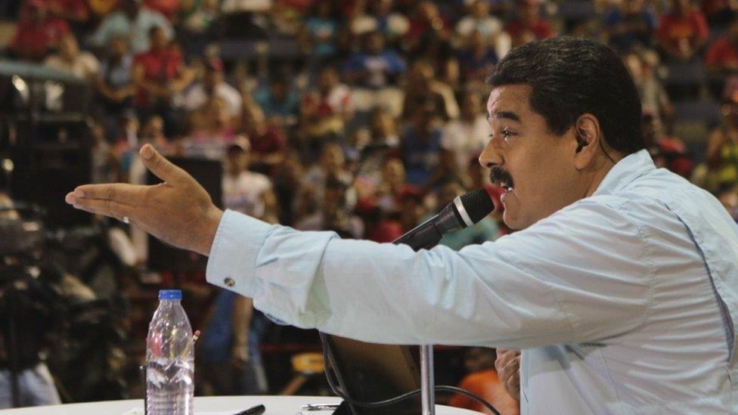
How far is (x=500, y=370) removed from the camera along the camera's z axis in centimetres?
221

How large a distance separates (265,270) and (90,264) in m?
5.11

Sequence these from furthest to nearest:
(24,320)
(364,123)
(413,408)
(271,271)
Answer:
(364,123), (24,320), (413,408), (271,271)

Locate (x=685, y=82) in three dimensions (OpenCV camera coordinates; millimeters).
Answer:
(2992, -1187, 10055)

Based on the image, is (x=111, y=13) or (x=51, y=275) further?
(x=111, y=13)

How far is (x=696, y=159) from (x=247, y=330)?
4.71 m

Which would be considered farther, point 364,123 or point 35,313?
point 364,123

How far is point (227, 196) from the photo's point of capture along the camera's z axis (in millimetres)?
7562

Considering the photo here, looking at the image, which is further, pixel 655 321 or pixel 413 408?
pixel 413 408

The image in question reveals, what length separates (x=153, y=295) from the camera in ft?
21.9

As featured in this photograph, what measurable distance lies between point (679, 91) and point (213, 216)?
9.18 metres

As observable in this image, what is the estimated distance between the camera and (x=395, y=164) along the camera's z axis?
772 cm

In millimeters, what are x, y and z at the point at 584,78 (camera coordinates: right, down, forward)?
(372, -223, 1832)

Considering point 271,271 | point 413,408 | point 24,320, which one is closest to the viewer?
point 271,271

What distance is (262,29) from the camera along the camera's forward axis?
10.8 meters

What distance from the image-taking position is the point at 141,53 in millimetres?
9445

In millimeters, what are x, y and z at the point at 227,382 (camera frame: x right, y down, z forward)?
(-836, 1036, 6305)

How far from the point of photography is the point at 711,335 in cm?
168

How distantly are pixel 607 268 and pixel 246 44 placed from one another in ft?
31.0

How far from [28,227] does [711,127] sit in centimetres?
634

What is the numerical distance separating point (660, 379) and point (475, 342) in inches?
12.3

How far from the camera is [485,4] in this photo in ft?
33.5

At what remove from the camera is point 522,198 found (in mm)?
1896
